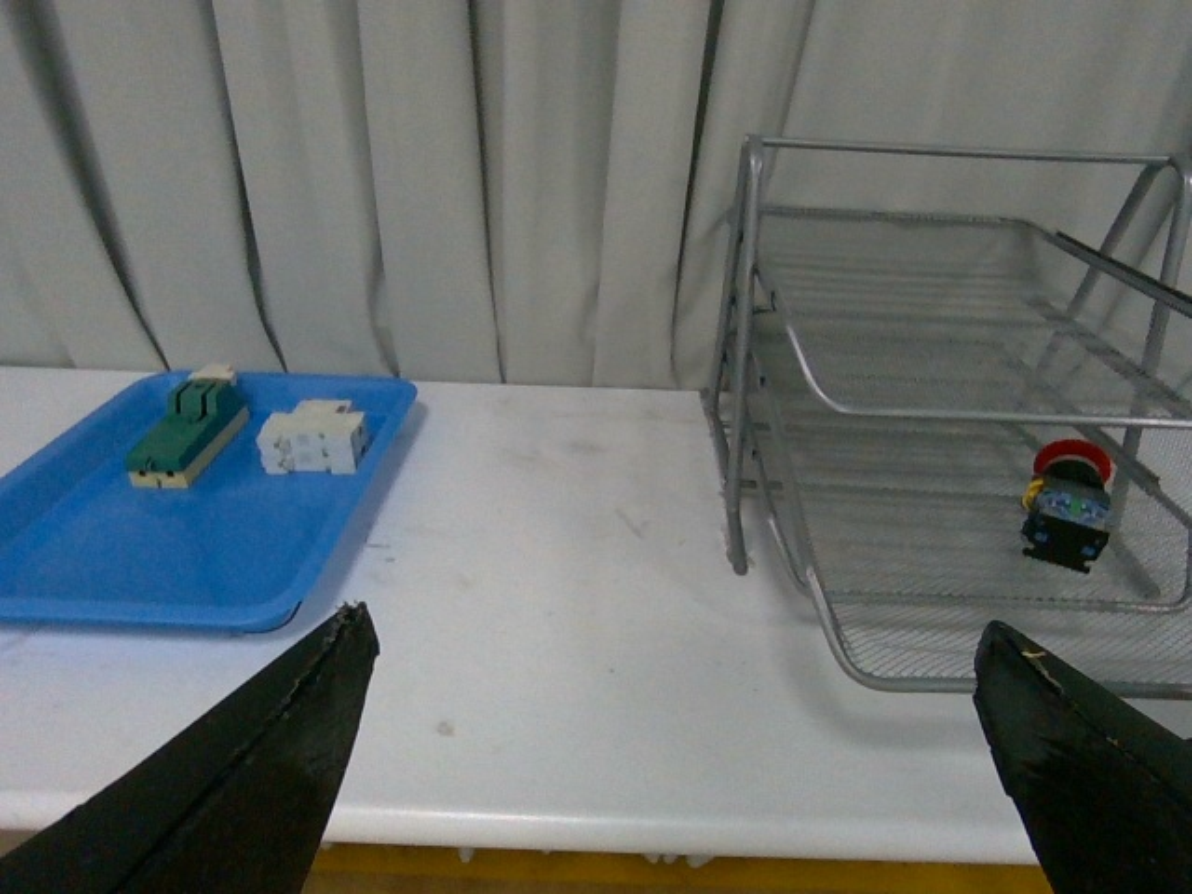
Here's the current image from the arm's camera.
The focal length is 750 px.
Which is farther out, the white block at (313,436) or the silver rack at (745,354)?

the white block

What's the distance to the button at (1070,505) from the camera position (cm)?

about 38.9 centimetres

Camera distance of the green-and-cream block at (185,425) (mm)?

about 626 millimetres

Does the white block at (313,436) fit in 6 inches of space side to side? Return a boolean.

true

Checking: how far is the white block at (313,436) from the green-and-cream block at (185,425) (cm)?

about 12.0 centimetres

